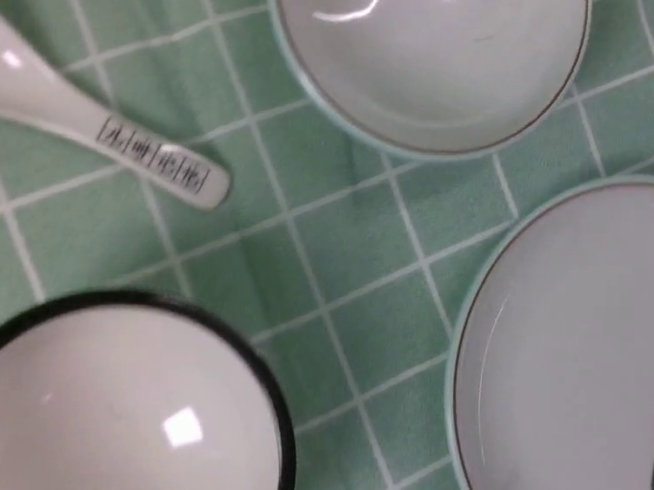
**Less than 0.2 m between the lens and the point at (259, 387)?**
No.

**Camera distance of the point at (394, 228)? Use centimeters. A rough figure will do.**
32 cm.

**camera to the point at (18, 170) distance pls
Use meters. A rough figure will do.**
0.30 m.

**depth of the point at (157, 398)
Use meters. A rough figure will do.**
0.29 m.

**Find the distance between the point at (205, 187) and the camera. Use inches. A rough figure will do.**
12 in.

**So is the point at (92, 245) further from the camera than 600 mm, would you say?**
No.

